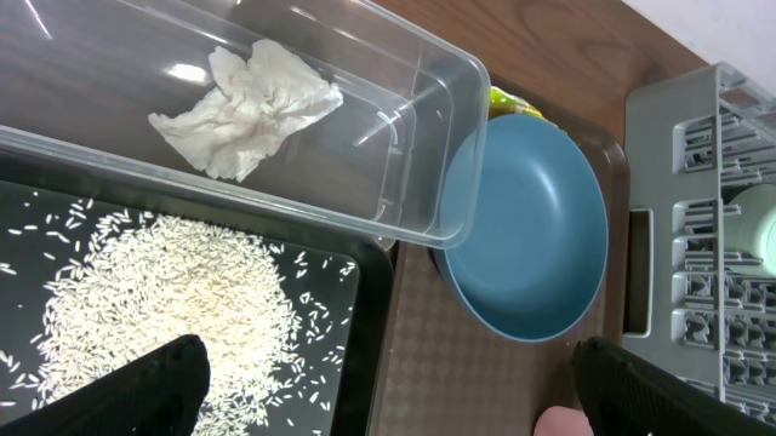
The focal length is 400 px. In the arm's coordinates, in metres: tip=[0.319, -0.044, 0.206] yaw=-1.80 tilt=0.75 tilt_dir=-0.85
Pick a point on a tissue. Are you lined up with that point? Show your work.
Tissue: pixel (270, 97)
Spot straight below the gripper: (248, 299)
Gap right in the picture ≈ 0.004 m
Gap up in the picture ≈ 0.138 m
Picture right, in the arm's axes = (cos(yaw), sin(yaw)) = (cos(-1.80), sin(-1.80)) = (-0.227, -0.974)
Picture up, in the arm's axes = (-sin(yaw), cos(yaw)) = (0.974, -0.227)
Move = gap right × picture right + gap up × picture up = 0.004 × (-0.227, -0.974) + 0.138 × (0.974, -0.227) = (0.134, -0.035) m
New position = tip + move = (0.319, -0.044) + (0.134, -0.035) = (0.453, -0.079) m
Length of the move = √(0.134² + (-0.035)²) = 0.138 m
Lined up (within 0.02 m)? 0.138 ≥ 0.02, so no
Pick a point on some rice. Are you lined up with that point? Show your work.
Rice: pixel (173, 279)
Spot straight below the gripper: (248, 299)
Gap right in the picture ≈ -0.047 m
Gap up in the picture ≈ 0.014 m
Picture right, in the arm's axes = (cos(yaw), sin(yaw)) = (cos(-1.80), sin(-1.80)) = (-0.227, -0.974)
Picture up, in the arm's axes = (-sin(yaw), cos(yaw)) = (0.974, -0.227)
Move = gap right × picture right + gap up × picture up = -0.047 × (-0.227, -0.974) + 0.014 × (0.974, -0.227) = (0.024, 0.043) m
New position = tip + move = (0.319, -0.044) + (0.024, 0.043) = (0.343, -0.001) m
Length of the move = √(0.024² + 0.043²) = 0.049 m
Lined up (within 0.02 m)? 0.049 ≥ 0.02, so no
